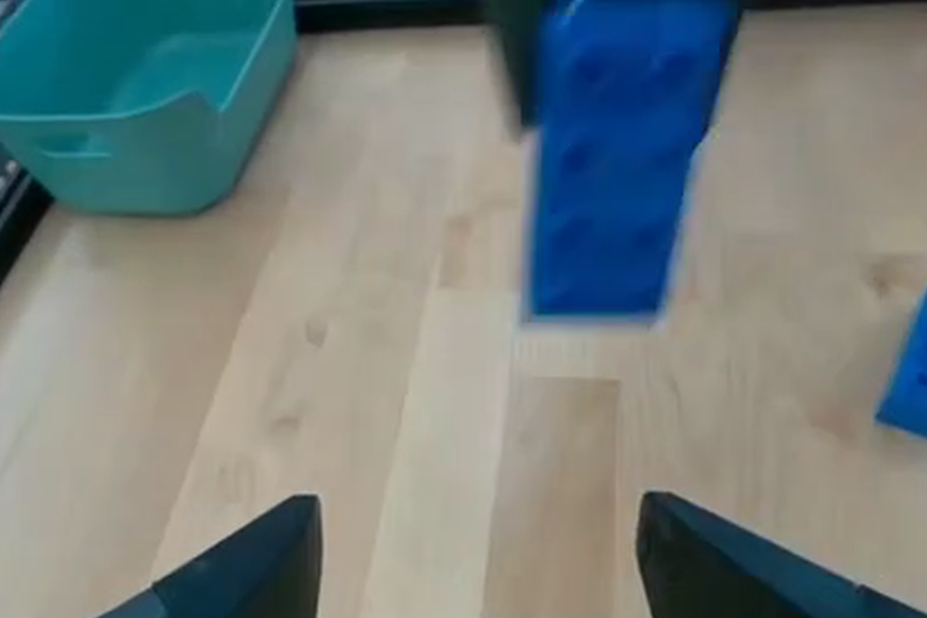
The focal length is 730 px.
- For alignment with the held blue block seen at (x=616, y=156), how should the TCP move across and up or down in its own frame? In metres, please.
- Right by 0.028 m / up by 0.054 m
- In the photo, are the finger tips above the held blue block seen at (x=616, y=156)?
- No
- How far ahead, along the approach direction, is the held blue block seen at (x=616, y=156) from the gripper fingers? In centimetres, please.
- 5.3 cm
